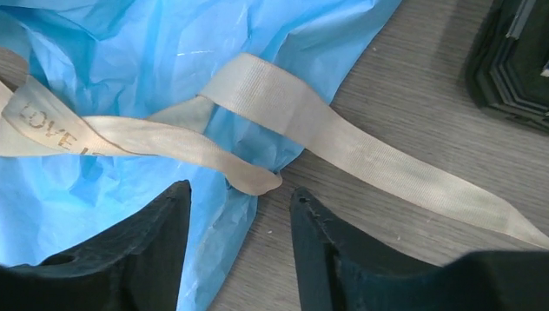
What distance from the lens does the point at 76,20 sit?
0.174 meters

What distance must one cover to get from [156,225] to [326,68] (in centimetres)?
12.1

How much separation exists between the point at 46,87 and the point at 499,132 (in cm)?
24.6

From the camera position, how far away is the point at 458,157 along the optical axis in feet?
0.722

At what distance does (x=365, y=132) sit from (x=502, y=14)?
0.087m

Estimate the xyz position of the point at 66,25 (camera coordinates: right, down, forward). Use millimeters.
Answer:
(-104, -65, 178)

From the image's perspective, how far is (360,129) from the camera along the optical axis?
0.748 feet

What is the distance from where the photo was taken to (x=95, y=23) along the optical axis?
18.0 centimetres

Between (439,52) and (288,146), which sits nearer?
(288,146)

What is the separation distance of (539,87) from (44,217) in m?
0.260

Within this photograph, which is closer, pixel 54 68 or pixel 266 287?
pixel 54 68

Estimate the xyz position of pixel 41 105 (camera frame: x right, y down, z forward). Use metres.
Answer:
(-0.117, -0.025, 0.179)

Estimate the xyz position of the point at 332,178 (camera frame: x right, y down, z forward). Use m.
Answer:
(0.034, 0.014, 0.232)

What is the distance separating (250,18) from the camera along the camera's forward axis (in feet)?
0.588

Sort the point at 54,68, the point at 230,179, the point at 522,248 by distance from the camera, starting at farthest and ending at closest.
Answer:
the point at 522,248 > the point at 54,68 > the point at 230,179

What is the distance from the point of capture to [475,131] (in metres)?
0.218

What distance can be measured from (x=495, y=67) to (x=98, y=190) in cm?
21.2

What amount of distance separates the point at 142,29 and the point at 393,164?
0.159 meters

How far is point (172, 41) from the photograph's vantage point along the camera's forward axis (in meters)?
0.188

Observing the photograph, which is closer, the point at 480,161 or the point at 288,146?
the point at 288,146

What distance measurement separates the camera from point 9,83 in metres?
0.267

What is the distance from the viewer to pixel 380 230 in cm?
22.9

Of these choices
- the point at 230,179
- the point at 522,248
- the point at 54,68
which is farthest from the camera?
the point at 522,248
